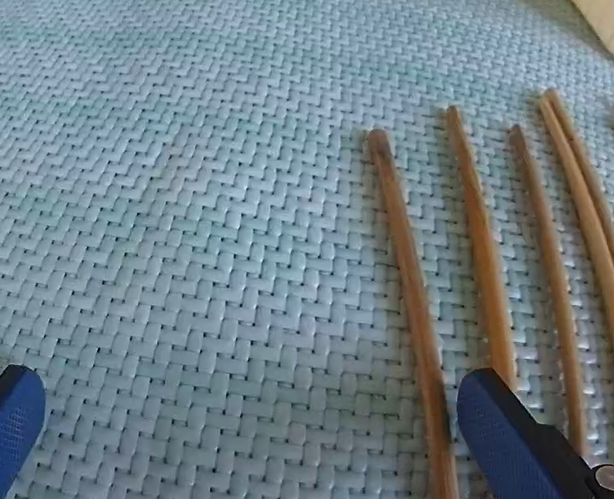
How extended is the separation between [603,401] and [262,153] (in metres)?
0.132

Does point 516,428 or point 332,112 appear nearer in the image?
point 516,428

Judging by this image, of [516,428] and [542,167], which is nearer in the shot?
[516,428]

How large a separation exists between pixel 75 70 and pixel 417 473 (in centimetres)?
18.1

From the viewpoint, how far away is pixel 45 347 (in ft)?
0.372

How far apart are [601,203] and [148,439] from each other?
167 millimetres

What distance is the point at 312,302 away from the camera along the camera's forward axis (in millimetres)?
131

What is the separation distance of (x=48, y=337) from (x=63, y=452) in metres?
0.031

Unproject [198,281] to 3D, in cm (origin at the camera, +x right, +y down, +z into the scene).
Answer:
(-2.9, 0.9, 13.0)

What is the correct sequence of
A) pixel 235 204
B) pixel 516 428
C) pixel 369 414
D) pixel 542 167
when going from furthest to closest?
1. pixel 542 167
2. pixel 235 204
3. pixel 369 414
4. pixel 516 428

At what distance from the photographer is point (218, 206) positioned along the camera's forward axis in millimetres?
143

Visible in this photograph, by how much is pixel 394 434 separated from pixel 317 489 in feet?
0.076

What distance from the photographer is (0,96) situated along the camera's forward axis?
0.159 meters

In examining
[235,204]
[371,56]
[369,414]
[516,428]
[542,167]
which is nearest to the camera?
[516,428]

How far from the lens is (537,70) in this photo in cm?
20.5

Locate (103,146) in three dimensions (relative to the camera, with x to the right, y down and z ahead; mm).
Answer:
(-67, -34, 152)

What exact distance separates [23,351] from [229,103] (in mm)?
107

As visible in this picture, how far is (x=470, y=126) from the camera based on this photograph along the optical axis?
176 millimetres

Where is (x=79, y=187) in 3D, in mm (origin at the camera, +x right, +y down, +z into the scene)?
(-70, -19, 142)

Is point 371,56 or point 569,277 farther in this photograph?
point 371,56

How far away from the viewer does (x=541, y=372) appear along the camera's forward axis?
0.127 metres

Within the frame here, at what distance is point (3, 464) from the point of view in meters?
0.080

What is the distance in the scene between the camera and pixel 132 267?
0.425 feet
